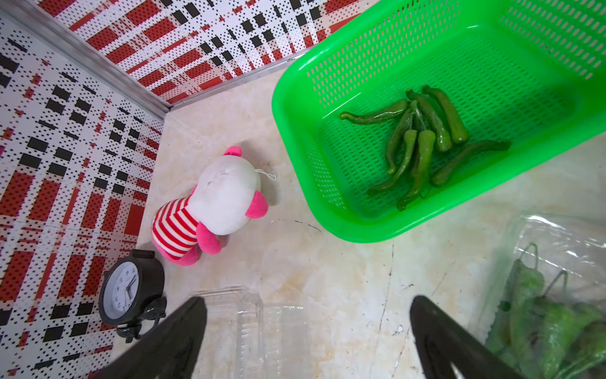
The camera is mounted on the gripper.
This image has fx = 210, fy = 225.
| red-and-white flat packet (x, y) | not visible |
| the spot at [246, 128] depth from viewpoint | 448 mm |
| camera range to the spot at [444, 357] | 72 mm |
